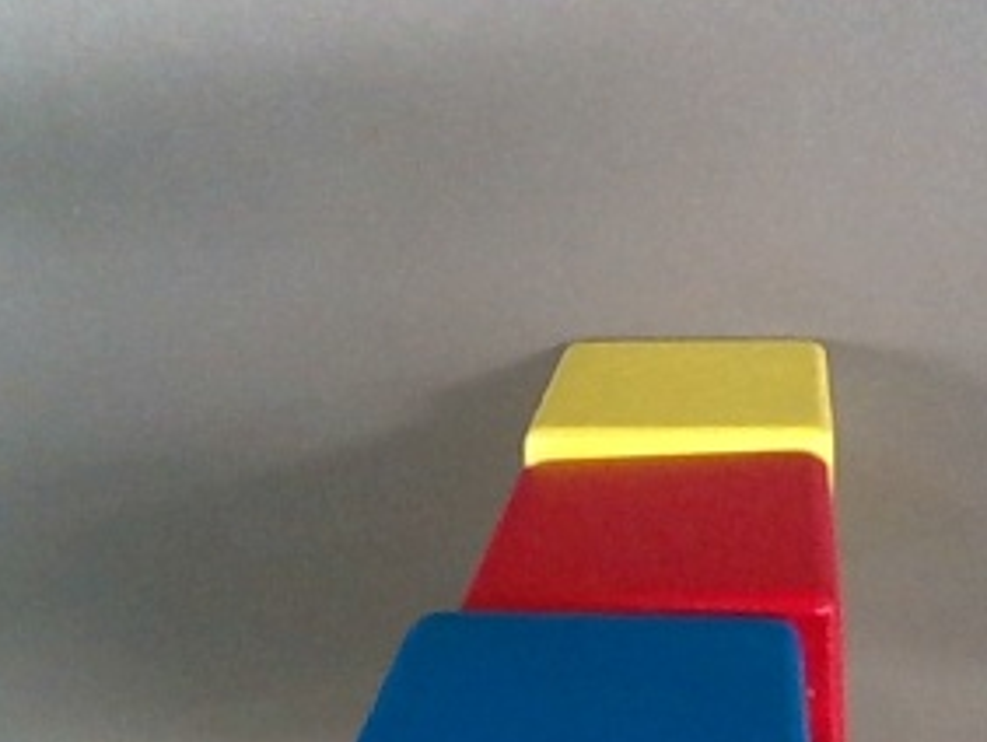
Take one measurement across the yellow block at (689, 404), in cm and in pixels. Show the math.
Actual size ≈ 4.9 cm
Opposite edges: (540, 404), (831, 404)
Size in pixels = 831 - 540 = 291 px
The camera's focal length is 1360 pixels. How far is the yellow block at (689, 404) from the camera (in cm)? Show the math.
Distance = focal length × actual size / size in pixels = 1360 × 4.9 / 291 = 22.9 cm
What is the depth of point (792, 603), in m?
0.173
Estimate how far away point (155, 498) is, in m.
0.282
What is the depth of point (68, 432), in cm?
27.8
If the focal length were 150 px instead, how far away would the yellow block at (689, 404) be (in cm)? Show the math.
Distance = focal length × actual size / size in pixels = 150 × 4.9 / 291 = 2.5 cm
